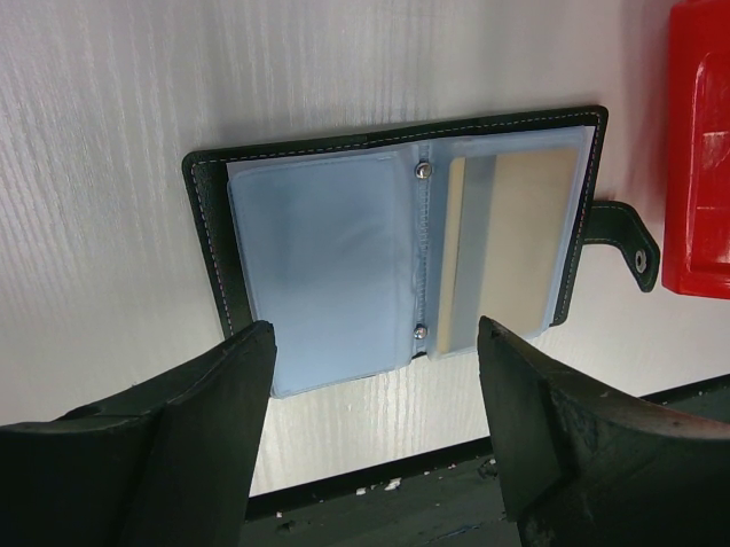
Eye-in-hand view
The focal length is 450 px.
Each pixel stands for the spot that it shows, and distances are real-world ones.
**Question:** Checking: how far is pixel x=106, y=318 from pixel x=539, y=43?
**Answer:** 17.8 centimetres

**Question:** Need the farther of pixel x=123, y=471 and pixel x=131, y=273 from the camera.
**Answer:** pixel x=131, y=273

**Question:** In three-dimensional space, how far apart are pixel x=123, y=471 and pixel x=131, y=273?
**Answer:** 10.2 centimetres

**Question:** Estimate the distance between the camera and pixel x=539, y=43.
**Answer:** 15.4 centimetres

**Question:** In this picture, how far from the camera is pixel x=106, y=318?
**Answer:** 15.4 centimetres

